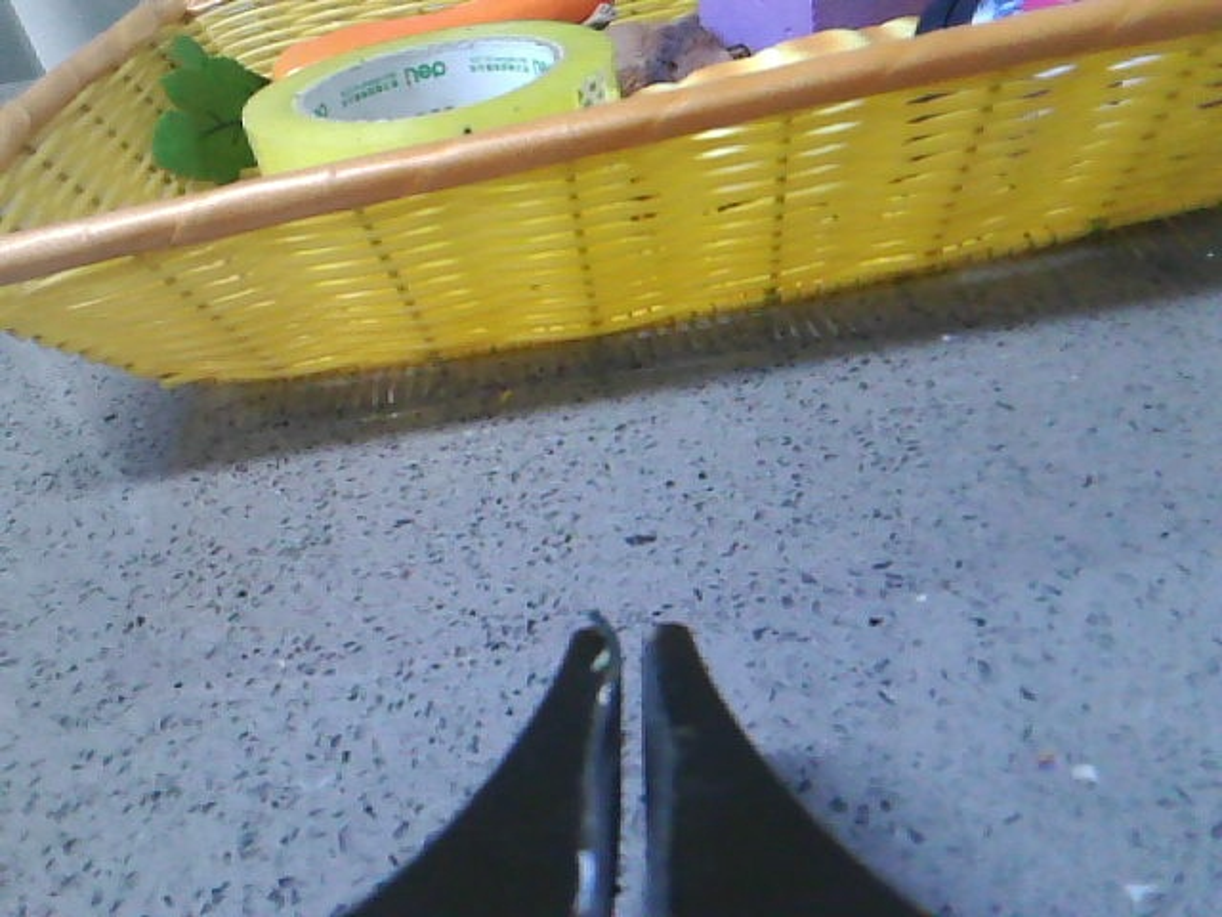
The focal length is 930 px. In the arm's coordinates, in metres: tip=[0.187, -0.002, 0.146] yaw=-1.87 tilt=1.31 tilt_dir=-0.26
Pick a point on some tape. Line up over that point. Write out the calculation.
Tape: at (443, 85)
Spot straight below the gripper: (670, 853)
Error right in the picture ≈ -0.052 m
Error up in the picture ≈ 0.256 m
Picture right, in the arm's axes = (cos(yaw), sin(yaw)) = (cos(-1.87), sin(-1.87)) = (-0.295, -0.956)
Picture up, in the arm's axes = (-sin(yaw), cos(yaw)) = (0.956, -0.295)
Move = error right × picture right + error up × picture up = -0.052 × (-0.295, -0.956) + 0.256 × (0.956, -0.295) = (0.260, -0.026) m
Goal = tip + move = (0.187, -0.002) + (0.260, -0.026) = (0.447, -0.028) m
Length of the move = √(0.260² + (-0.026)²) = 0.261 m
Lined up before moving (within 0.02 m)? 0.261 ≥ 0.02, so no
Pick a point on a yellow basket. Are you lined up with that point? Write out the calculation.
Yellow basket: at (795, 180)
Spot straight below the gripper: (670, 853)
Error right in the picture ≈ 0.044 m
Error up in the picture ≈ 0.119 m
Picture right, in the arm's axes = (cos(yaw), sin(yaw)) = (cos(-1.87), sin(-1.87)) = (-0.295, -0.956)
Picture up, in the arm's axes = (-sin(yaw), cos(yaw)) = (0.956, -0.295)
Move = error right × picture right + error up × picture up = 0.044 × (-0.295, -0.956) + 0.119 × (0.956, -0.295) = (0.101, -0.077) m
Goal = tip + move = (0.187, -0.002) + (0.101, -0.077) = (0.288, -0.079) m
Length of the move = √(0.101² + (-0.077)²) = 0.127 m
Lined up (within 0.02 m)? 0.127 ≥ 0.02, so no
